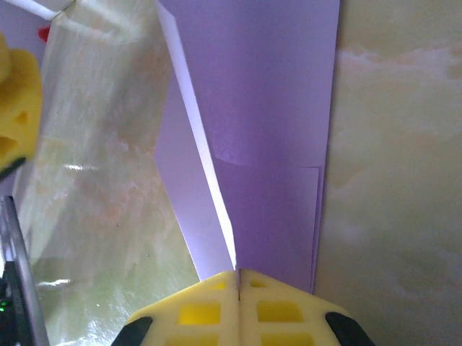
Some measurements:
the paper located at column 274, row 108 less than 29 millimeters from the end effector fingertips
No
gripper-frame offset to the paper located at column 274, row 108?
Right: 14 millimeters, up: 50 millimeters, forward: 35 millimeters
